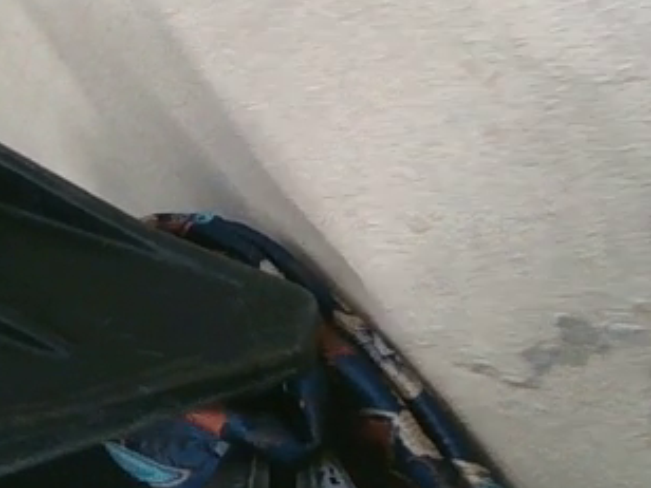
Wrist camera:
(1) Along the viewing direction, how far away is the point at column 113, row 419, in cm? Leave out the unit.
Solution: 12.5
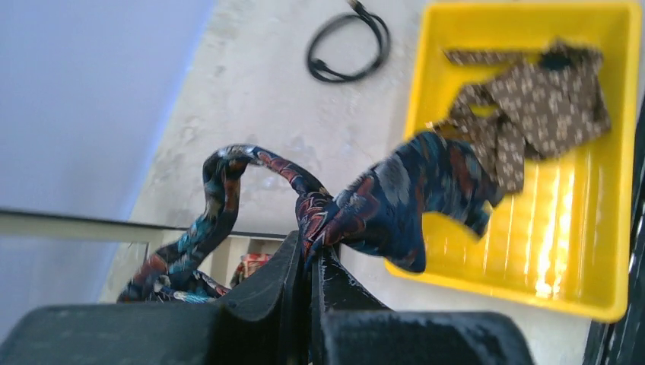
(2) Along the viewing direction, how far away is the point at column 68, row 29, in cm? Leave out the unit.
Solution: 43.5
